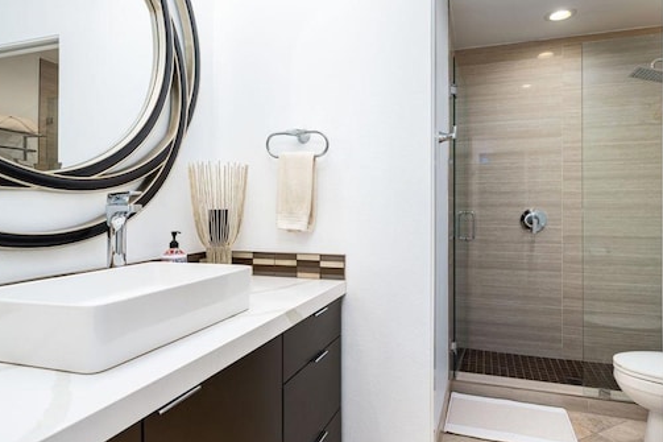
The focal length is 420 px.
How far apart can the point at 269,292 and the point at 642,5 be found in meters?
2.69

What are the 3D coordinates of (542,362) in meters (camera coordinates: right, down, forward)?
(1.49, 0.99, 2.86)

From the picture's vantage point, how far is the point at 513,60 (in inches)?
114

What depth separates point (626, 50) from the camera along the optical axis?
2.57m

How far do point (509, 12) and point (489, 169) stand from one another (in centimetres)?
106

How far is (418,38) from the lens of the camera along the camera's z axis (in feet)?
5.40

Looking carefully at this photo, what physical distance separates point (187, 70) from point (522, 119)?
2276 mm

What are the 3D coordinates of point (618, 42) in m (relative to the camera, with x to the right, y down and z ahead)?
(1.90, -1.18, 2.58)

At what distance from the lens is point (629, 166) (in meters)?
2.57

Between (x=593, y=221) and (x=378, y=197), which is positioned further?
(x=593, y=221)

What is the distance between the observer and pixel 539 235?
289 centimetres

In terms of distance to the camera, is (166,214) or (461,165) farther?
(461,165)

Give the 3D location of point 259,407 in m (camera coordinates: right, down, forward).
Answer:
(-0.19, 0.49, 1.12)

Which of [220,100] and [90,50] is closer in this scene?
[90,50]

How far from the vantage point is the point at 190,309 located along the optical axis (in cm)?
101

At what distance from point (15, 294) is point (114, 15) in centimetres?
98

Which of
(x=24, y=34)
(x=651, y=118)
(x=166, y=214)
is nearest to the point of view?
(x=24, y=34)

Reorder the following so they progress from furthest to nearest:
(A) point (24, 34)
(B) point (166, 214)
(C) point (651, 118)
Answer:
1. (C) point (651, 118)
2. (B) point (166, 214)
3. (A) point (24, 34)

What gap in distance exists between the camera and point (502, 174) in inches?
117

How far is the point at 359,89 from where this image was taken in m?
1.73

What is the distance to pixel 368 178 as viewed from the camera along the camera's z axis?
173 centimetres

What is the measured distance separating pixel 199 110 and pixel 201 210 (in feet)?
1.50

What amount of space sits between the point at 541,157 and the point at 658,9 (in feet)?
3.56
